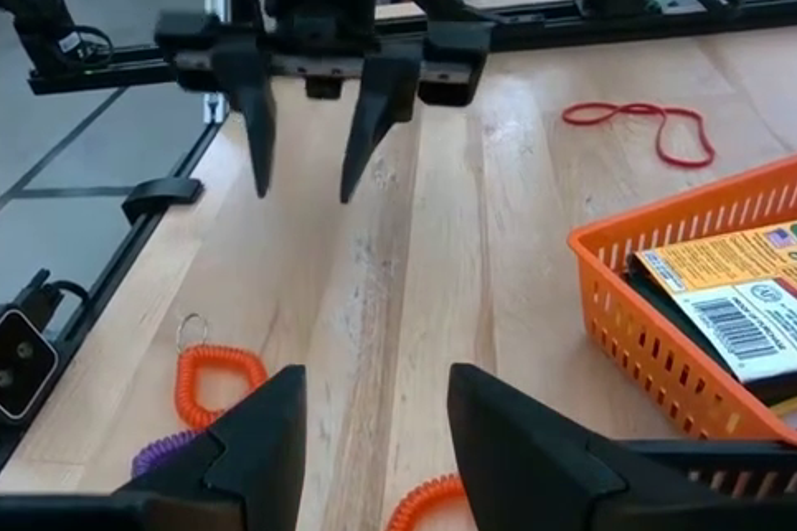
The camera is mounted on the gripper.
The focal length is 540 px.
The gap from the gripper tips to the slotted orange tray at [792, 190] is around 27.1 cm.
